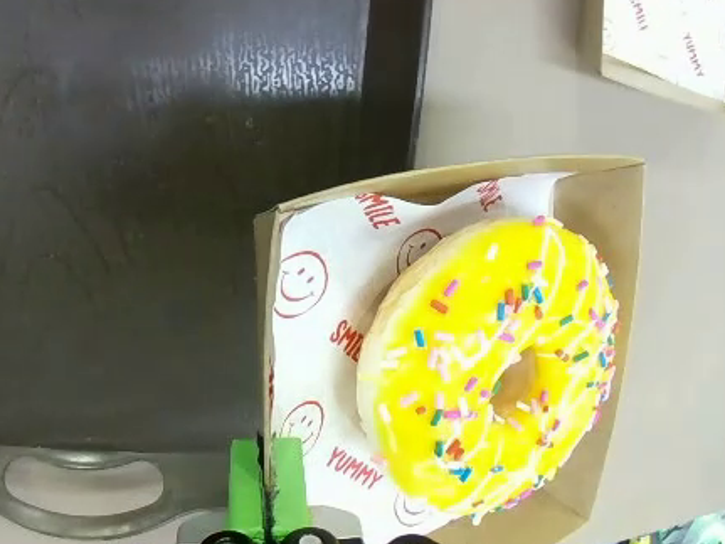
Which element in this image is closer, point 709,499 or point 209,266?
point 209,266

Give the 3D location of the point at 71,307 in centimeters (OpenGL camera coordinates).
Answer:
(-13.1, -1.6, -25.4)

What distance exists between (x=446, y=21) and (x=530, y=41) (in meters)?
0.045

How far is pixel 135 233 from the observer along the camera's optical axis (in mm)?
250

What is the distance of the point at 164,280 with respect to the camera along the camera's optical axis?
0.261 meters

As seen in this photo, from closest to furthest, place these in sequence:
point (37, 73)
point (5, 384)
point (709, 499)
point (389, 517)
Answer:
point (389, 517), point (37, 73), point (5, 384), point (709, 499)

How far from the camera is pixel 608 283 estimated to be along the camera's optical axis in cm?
20.1

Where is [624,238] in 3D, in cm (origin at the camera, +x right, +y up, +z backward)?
(9.0, 1.2, -19.6)

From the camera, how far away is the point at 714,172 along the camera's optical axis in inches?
13.12

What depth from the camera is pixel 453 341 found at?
16.0 centimetres

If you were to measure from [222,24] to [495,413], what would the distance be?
18.0 centimetres

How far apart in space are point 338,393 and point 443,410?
1.15 inches

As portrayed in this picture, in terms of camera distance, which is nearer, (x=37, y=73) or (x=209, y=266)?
(x=37, y=73)

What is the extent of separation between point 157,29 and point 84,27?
30 millimetres

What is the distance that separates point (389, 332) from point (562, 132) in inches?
7.56

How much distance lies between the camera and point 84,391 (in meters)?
0.270

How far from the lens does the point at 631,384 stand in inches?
14.64

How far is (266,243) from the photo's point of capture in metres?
0.134

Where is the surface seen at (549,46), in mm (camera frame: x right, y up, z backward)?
(93, 109, -276)

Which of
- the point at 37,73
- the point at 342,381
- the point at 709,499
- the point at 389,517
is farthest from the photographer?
the point at 709,499

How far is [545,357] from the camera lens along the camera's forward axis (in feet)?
0.609

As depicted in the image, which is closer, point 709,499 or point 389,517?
point 389,517

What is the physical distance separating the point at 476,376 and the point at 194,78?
16.2 cm
